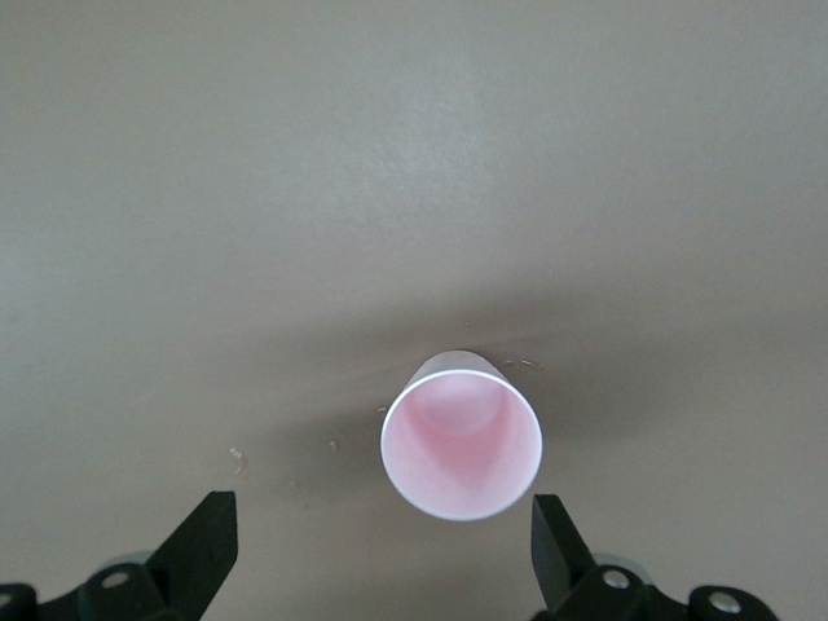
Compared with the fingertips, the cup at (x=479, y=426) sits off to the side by 49 millimeters right.
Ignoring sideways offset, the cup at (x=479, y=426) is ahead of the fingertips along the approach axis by 155 millimeters.
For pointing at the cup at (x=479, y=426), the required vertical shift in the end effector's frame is down.
